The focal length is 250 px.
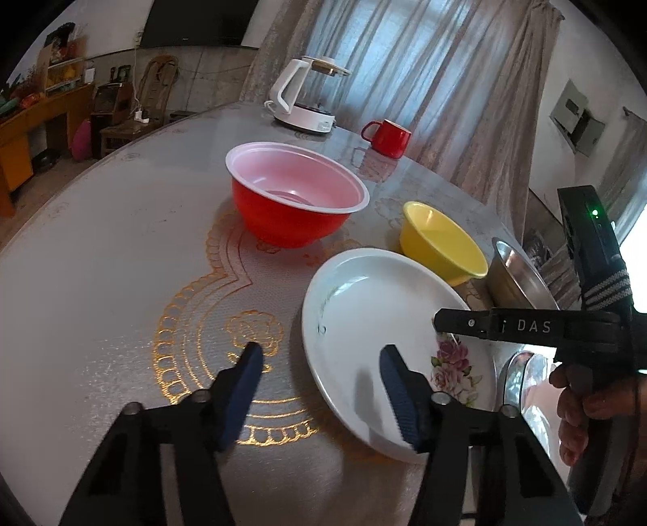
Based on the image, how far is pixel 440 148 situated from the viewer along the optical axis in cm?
142.3

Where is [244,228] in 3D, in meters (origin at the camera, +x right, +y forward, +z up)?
(-0.063, 0.194, 0.045)

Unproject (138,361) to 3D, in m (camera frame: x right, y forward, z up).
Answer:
(-0.095, 0.098, -0.041)

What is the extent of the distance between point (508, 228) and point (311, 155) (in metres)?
2.12

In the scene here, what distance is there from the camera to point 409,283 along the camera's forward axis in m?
0.19

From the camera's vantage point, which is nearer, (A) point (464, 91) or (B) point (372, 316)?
(B) point (372, 316)

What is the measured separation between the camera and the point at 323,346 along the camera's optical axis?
0.454ft

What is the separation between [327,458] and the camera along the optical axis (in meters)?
0.10

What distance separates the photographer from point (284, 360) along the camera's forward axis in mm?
133

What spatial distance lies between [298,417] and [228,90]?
2.06m

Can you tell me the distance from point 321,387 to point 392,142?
606 mm

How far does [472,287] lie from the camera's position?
10.79 inches

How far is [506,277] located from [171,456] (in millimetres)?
340

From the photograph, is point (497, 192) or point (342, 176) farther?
point (497, 192)

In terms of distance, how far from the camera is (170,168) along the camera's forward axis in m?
0.22

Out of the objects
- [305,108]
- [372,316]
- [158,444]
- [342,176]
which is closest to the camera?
[158,444]

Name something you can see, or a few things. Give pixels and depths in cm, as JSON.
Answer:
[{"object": "yellow bowl", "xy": [440, 239], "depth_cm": 28.6}, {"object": "red bowl", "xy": [291, 211], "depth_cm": 14.7}]

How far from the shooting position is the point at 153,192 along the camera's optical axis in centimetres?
18.4
